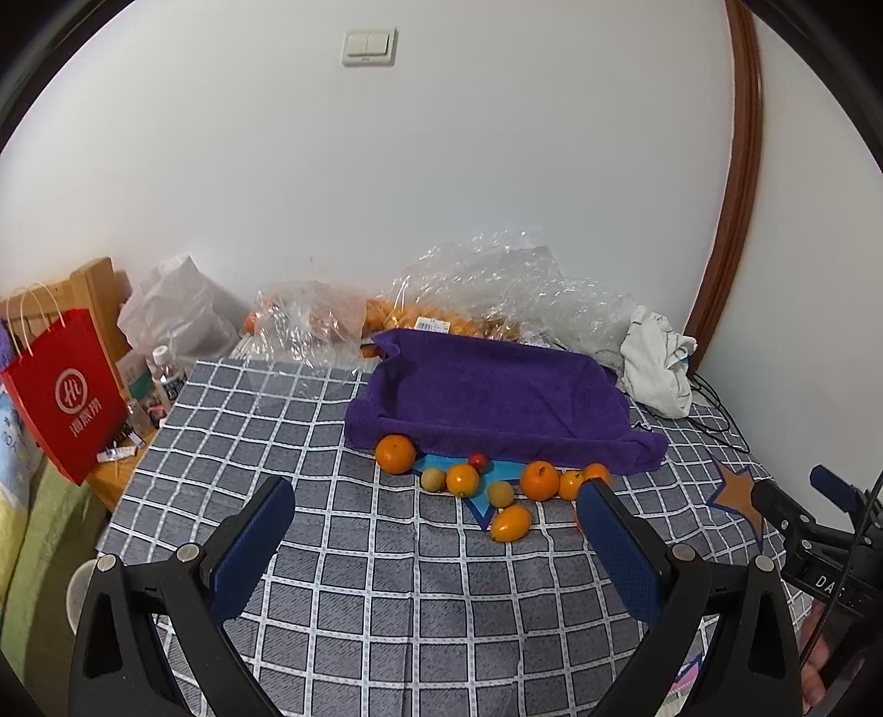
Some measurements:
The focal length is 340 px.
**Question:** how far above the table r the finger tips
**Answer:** 17.7 centimetres

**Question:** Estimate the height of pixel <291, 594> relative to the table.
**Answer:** 0.0 centimetres

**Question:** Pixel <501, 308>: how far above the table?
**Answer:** 4.8 centimetres

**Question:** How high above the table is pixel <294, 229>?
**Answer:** 15.0 centimetres

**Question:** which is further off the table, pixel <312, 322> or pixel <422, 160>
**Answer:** pixel <422, 160>

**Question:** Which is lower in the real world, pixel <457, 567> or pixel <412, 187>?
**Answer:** pixel <457, 567>

